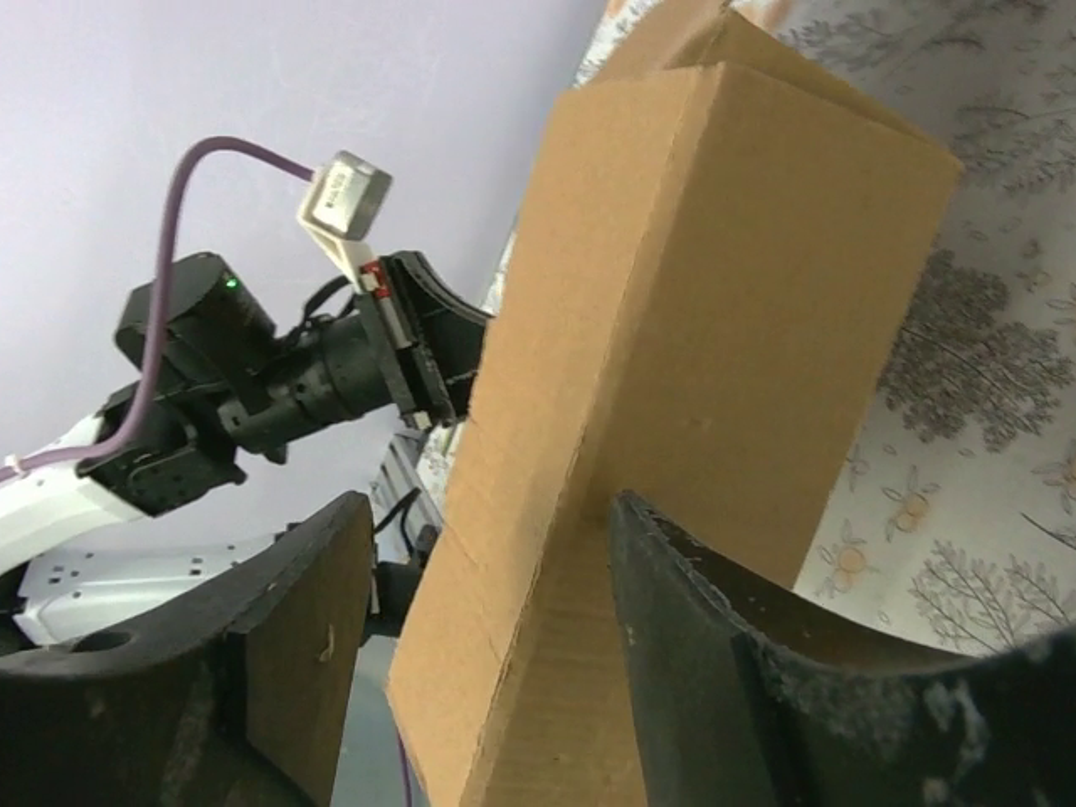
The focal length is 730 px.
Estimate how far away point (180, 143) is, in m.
0.713
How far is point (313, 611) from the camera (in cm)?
9.9
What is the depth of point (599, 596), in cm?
16.1
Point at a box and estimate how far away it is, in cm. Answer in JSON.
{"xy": [730, 210], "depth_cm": 14.6}
